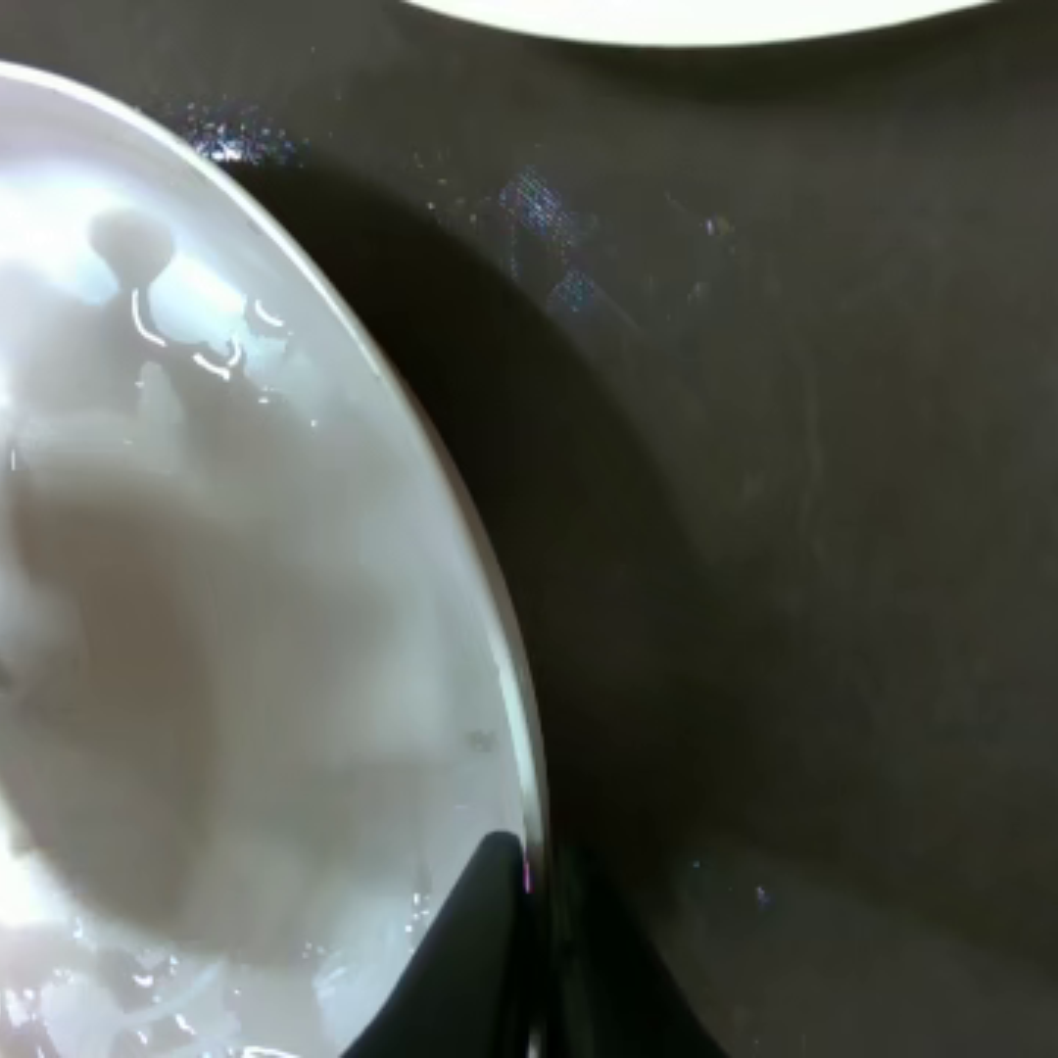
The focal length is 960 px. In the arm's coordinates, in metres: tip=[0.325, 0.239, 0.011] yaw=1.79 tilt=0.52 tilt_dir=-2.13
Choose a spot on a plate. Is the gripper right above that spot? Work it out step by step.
Plate: pixel (72, 762)
Where the gripper would land: (591, 816)
Error right in the picture ≈ -0.079 m
Error up in the picture ≈ -0.004 m
Picture right, in the arm's axes = (cos(yaw), sin(yaw)) = (cos(1.79), sin(1.79)) = (-0.217, 0.976)
Picture up, in the arm's axes = (-sin(yaw), cos(yaw)) = (-0.976, -0.217)
Move = error right × picture right + error up × picture up = -0.079 × (-0.217, 0.976) + (-0.004) × (-0.976, -0.217) = (0.021, -0.076) m
Target = tip + move = (0.325, 0.239) + (0.021, -0.076) = (0.346, 0.163) m
Length of the move = √(0.021² + (-0.076)²) = 0.079 m
Lined up (within 0.02 m)? 0.079 ≥ 0.02, so no
